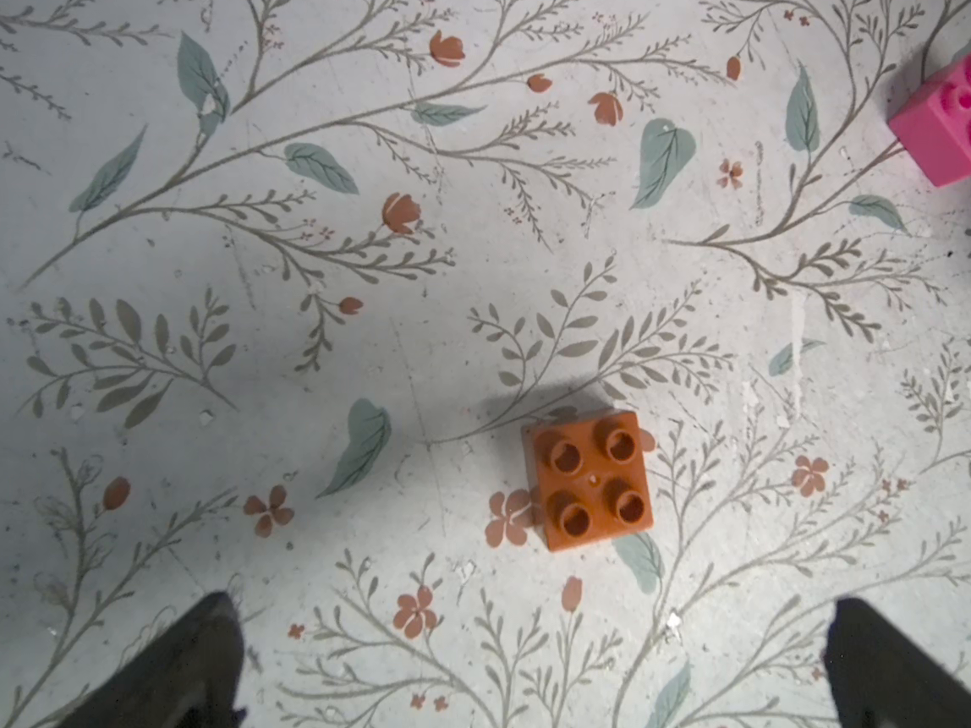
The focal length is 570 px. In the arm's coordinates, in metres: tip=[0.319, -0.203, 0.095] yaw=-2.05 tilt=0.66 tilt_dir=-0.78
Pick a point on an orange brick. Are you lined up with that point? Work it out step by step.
Orange brick: at (588, 478)
Going straight down, the gripper lands at: (493, 529)
Gap right in the image ≈ 0.025 m
Gap up in the image ≈ 0.015 m
Image right, in the arm's axes = (cos(yaw), sin(yaw)) = (cos(-2.05), sin(-2.05)) = (-0.461, -0.887)
Image up, in the arm's axes = (-sin(yaw), cos(yaw)) = (0.887, -0.461)
Move = gap right × image right + gap up × image up = 0.025 × (-0.461, -0.887) + 0.015 × (0.887, -0.461) = (0.002, -0.029) m
Target = tip + move = (0.319, -0.203) + (0.002, -0.029) = (0.321, -0.232) m
Distance to move = √(0.002² + (-0.029)²) = 0.029 m
Lined up (within 0.02 m)? 0.029 ≥ 0.02, so no
